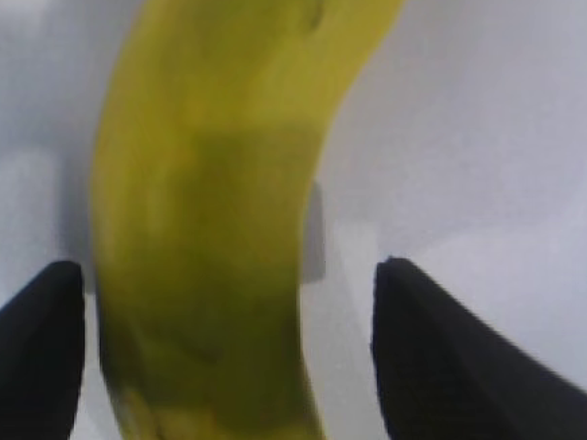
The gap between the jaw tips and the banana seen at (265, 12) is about 56 mm.
